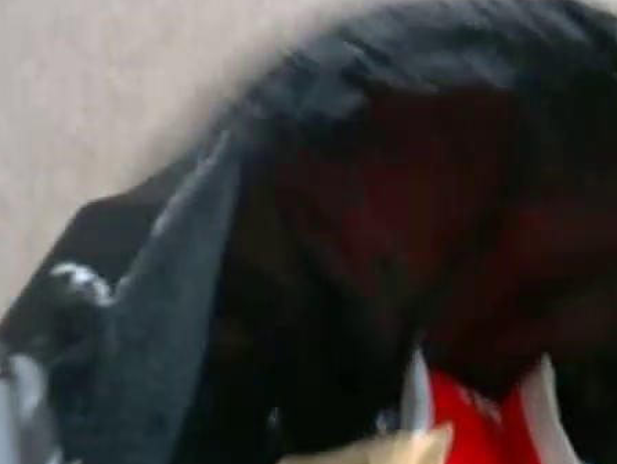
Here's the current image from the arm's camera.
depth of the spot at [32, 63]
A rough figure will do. 21 in
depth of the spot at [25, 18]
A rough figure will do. 22 in
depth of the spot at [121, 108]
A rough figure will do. 20 in
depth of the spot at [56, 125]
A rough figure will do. 20 in
